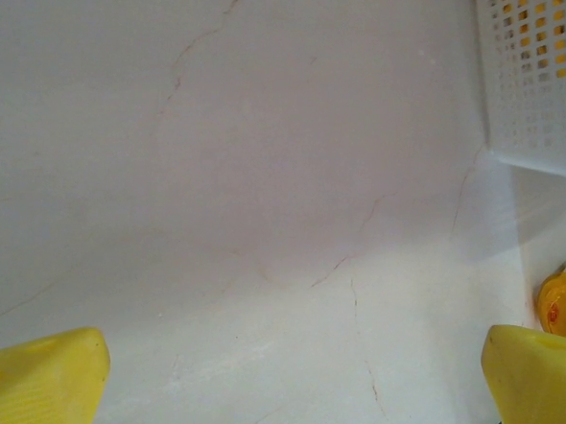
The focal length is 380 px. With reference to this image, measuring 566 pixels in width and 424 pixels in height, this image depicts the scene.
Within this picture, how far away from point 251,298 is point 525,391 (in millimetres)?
164

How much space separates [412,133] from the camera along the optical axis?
0.30 metres

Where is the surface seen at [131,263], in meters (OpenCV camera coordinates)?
(-0.075, 0.025, 0.188)

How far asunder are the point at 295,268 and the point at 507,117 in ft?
0.87

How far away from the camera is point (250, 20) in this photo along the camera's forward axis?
21.9 cm

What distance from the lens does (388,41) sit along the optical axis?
0.928 feet

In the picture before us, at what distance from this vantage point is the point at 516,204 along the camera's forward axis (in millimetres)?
401

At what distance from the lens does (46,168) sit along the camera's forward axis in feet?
0.55

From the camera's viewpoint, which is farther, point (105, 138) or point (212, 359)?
point (212, 359)

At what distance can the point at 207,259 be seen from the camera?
0.21 metres

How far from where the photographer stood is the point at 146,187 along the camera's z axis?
0.19m

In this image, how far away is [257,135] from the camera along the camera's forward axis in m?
0.22

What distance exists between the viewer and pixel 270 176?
23.0 cm

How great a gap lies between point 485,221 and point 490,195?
1.05 inches

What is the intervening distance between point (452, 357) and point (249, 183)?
263 mm

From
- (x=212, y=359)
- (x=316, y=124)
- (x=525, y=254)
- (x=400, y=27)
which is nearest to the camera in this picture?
(x=212, y=359)

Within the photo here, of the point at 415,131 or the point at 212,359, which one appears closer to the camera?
the point at 212,359

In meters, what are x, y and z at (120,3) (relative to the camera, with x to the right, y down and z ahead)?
(-0.079, -0.101, 0.180)

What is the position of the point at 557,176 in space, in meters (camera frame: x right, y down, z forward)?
(0.340, -0.043, 0.456)

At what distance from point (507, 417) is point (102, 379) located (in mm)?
96

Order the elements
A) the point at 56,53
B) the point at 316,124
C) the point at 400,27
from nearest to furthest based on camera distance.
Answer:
1. the point at 56,53
2. the point at 316,124
3. the point at 400,27

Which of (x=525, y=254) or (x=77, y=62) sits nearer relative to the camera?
(x=77, y=62)

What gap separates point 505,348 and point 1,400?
0.10m
